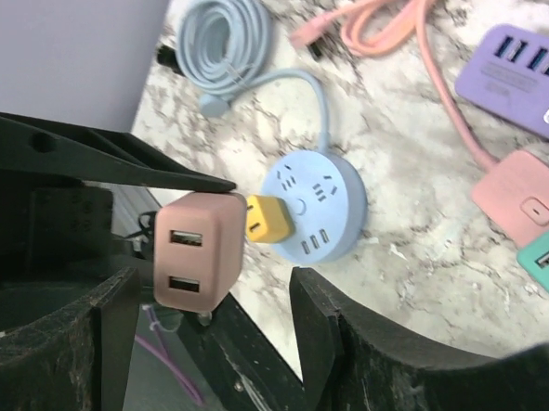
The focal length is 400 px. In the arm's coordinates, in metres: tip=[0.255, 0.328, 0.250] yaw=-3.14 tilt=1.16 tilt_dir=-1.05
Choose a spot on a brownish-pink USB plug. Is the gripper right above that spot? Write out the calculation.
Brownish-pink USB plug: pixel (201, 223)
Going straight down, the gripper lands at: (455, 257)
Offset right in the image ≈ -0.002 m
Offset up in the image ≈ 0.019 m
Image right, in the arm's axes = (cos(yaw), sin(yaw)) = (cos(-3.14), sin(-3.14)) = (-1.000, -0.002)
Image up, in the arm's axes = (-sin(yaw), cos(yaw)) = (0.002, -1.000)
Move = offset right × image right + offset up × image up = -0.002 × (-1.000, -0.002) + 0.019 × (0.002, -1.000) = (0.002, -0.019) m
Target = tip + move = (0.255, 0.328) + (0.002, -0.019) = (0.257, 0.309) m
Distance to move = √(0.002² + (-0.019)²) = 0.019 m
Lined up (within 0.02 m)? 0.019 < 0.02, so yes
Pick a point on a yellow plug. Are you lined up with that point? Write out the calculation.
Yellow plug: pixel (268, 223)
Going straight down, the gripper lands at: (455, 257)
Offset right in the image ≈ -0.131 m
Offset up in the image ≈ 0.029 m
Image right, in the arm's axes = (cos(yaw), sin(yaw)) = (cos(-3.14), sin(-3.14)) = (-1.000, -0.002)
Image up, in the arm's axes = (-sin(yaw), cos(yaw)) = (0.002, -1.000)
Move = offset right × image right + offset up × image up = -0.131 × (-1.000, -0.002) + 0.029 × (0.002, -1.000) = (0.131, -0.029) m
Target = tip + move = (0.255, 0.328) + (0.131, -0.029) = (0.386, 0.299) m
Distance to move = √(0.131² + (-0.029)²) = 0.134 m
Lined up (within 0.02 m)? 0.134 ≥ 0.02, so no
